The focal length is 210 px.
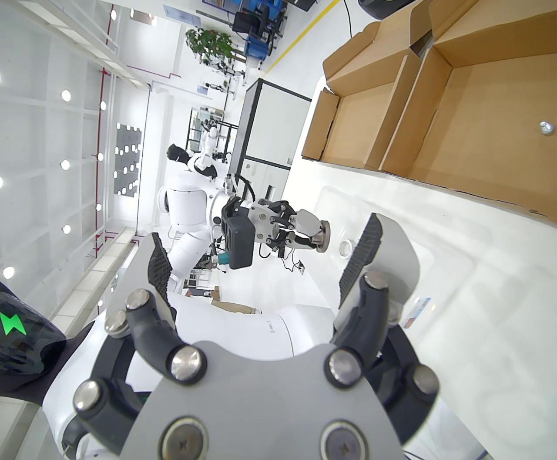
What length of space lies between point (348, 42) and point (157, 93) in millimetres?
6379

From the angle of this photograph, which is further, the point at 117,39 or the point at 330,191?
the point at 117,39

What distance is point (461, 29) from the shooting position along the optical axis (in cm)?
26.1

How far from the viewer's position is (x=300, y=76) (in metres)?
2.764

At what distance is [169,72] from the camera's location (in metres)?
5.254

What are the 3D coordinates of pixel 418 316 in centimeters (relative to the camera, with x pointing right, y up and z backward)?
(25.1, -15.3, -32.6)

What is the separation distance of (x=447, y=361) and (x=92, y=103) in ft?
22.242

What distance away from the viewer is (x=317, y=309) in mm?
558

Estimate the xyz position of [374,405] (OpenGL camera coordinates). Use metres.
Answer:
(0.026, -0.043, -0.046)

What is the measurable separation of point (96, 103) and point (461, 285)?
6.853 m

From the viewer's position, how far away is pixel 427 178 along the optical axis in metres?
0.350

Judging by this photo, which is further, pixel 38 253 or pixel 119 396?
pixel 38 253

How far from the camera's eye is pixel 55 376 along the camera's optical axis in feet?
1.179

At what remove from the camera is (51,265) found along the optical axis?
13.876 ft

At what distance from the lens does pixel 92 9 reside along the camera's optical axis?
3616 millimetres

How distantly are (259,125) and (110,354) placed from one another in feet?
3.582

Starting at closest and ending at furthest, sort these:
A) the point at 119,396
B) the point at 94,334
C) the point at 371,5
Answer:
the point at 119,396
the point at 94,334
the point at 371,5

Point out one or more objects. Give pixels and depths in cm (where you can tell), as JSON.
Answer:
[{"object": "bushing", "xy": [322, 237], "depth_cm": 33.9}, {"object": "ring", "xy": [345, 248]}]
